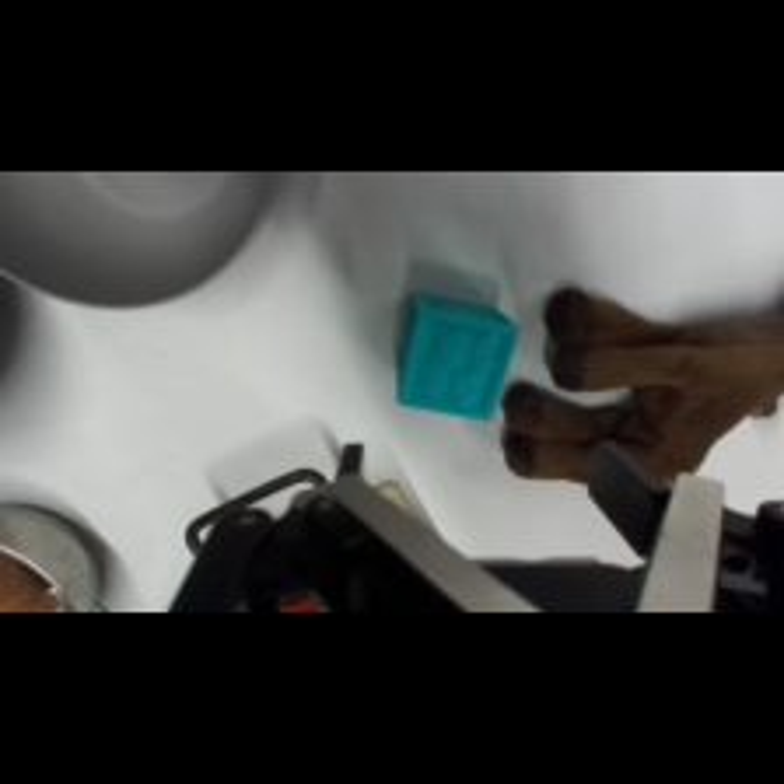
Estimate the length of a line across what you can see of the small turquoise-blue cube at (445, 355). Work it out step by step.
True size ≈ 5.8 cm
Edges: (407, 348), (510, 369)
Size in pixels = √((510 - 407)² + (369 - 348)²) = 105 px
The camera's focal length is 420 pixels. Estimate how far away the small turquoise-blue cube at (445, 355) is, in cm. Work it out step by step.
Depth = focal length × true size / size in pixels = 420 × 5.8 / 105 = 23.2 cm
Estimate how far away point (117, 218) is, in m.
0.245
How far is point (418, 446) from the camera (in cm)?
30.3
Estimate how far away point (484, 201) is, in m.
0.245
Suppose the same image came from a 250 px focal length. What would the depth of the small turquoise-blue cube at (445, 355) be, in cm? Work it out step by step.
Depth = focal length × true size / size in pixels = 250 × 5.8 / 105 = 13.8 cm
